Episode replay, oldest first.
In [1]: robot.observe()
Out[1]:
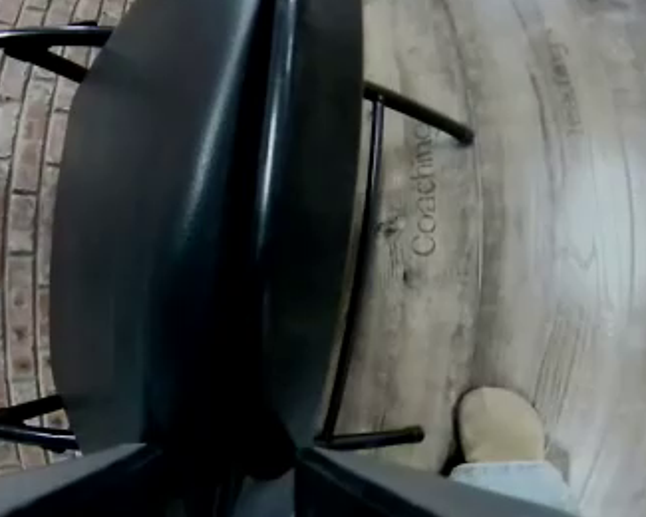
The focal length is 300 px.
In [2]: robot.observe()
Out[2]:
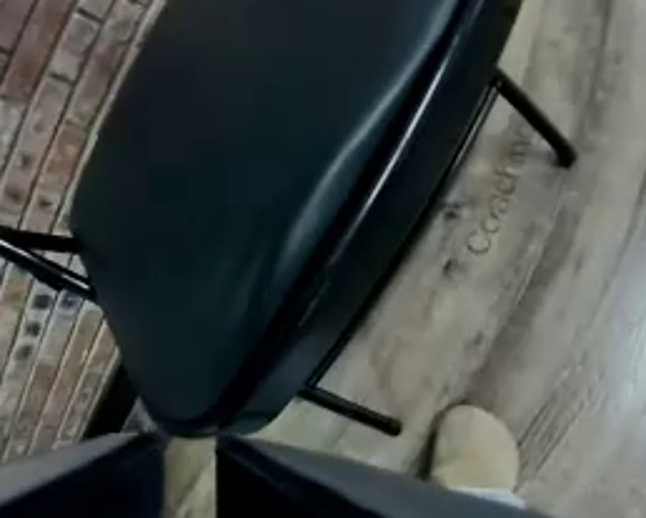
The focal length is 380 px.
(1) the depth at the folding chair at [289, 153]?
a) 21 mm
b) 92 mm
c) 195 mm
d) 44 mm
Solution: c
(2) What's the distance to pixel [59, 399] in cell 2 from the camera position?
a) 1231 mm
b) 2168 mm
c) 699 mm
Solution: c
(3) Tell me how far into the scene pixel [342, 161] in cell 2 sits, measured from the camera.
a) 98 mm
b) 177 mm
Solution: b
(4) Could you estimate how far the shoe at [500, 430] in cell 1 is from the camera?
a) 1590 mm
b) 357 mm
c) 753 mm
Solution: b
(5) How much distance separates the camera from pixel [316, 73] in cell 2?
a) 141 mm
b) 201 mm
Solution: b
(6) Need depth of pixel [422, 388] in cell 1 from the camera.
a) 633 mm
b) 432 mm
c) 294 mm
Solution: b
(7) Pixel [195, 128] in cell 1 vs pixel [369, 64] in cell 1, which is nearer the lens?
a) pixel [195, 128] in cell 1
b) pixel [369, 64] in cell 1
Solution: a
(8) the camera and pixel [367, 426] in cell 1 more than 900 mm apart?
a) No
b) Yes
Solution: a
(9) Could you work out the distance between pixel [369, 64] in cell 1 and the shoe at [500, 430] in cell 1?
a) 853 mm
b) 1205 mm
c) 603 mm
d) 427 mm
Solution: c
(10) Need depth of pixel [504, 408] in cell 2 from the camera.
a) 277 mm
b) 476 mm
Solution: b
